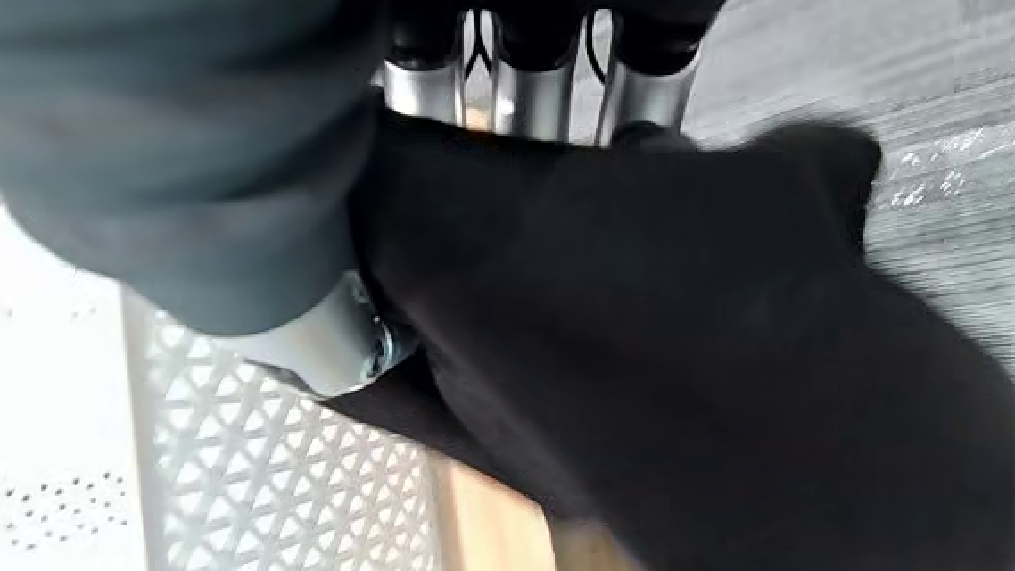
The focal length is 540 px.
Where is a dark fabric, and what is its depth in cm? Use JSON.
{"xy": [669, 348], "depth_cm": 6.7}
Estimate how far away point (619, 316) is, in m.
0.066
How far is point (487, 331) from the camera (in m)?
0.069
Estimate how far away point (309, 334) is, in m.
0.076
